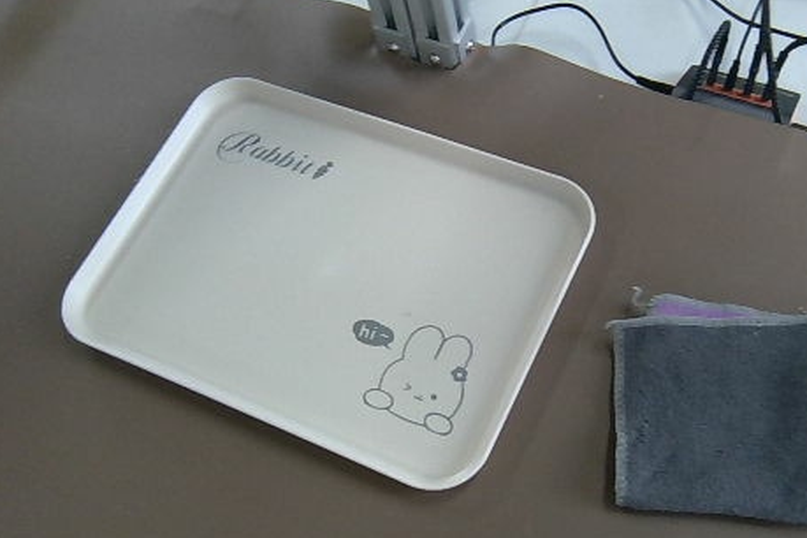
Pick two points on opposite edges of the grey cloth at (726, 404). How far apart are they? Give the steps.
Real span ≈ 12.4 cm
Edges: (726, 306), (726, 514)
Span in pixels = 514 - 306 = 208 px
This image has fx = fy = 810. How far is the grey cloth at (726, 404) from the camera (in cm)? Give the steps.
Distance from the camera = focal length * real span / span in pixels = 810 * 12.4 / 208 = 48.3 cm
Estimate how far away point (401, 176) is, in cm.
55.4
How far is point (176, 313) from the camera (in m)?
0.534
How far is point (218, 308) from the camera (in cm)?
53.3
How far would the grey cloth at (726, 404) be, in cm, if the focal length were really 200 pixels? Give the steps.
Distance from the camera = focal length * real span / span in pixels = 200 * 12.4 / 208 = 11.9 cm
